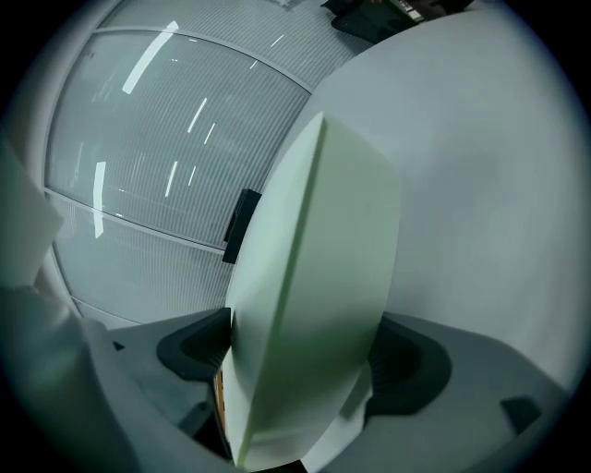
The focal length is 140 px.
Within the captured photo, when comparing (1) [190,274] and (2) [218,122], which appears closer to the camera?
(2) [218,122]

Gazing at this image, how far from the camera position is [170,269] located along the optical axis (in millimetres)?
693

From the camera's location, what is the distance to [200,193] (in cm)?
60.1

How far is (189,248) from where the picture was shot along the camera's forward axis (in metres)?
0.70

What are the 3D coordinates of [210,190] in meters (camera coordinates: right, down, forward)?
(-0.431, -0.235, 0.615)

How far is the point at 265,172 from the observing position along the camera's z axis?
2.217 feet

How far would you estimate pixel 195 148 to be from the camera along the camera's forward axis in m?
0.49

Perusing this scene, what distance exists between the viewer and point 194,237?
68.5cm

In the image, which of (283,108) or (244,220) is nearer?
(244,220)

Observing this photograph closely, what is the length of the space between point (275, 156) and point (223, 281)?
85.8 cm

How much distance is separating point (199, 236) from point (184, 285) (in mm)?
399

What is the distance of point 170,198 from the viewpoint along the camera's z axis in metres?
0.54

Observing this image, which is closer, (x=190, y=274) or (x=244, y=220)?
(x=244, y=220)

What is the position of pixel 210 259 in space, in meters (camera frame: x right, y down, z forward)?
(-0.536, 0.134, 0.782)

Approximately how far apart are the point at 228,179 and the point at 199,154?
7.36 inches

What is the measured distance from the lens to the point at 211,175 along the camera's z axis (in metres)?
0.58

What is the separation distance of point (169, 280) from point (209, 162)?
2.590 ft

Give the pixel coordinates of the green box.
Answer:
[314,297]
